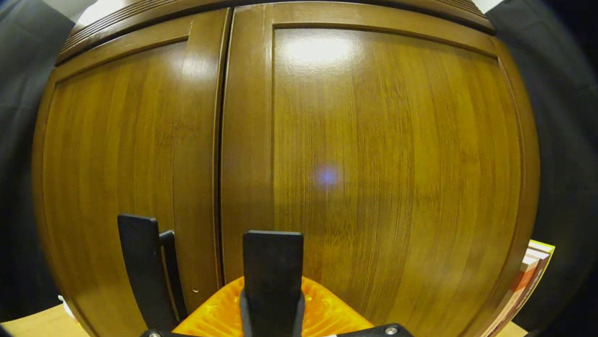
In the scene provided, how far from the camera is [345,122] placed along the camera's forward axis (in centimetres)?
14.1

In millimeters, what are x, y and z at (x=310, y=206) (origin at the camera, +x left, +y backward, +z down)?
(-8, -140, 26)

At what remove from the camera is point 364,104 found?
0.463ft

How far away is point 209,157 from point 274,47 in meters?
0.098

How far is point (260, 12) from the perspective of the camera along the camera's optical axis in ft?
0.463

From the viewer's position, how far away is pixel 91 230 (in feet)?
0.456

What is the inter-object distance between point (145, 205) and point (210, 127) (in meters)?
0.083

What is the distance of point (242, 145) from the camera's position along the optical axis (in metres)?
0.138

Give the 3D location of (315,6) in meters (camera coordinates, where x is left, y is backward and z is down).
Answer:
(-0.019, -0.140, -0.144)

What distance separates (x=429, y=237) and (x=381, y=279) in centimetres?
4.7

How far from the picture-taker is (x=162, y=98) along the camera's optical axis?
5.57 inches

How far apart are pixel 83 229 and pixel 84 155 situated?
0.082 meters

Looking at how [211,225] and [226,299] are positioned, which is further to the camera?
[211,225]

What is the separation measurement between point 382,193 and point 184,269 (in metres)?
0.146

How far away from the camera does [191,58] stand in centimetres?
14.0

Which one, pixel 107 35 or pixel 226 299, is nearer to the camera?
pixel 226 299

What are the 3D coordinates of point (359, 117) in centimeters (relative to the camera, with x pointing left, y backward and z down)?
(-3.9, -14.1, -3.6)

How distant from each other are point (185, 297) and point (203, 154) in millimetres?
120

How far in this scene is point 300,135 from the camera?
141mm

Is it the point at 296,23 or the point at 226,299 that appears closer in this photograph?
the point at 226,299

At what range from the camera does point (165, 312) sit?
97mm
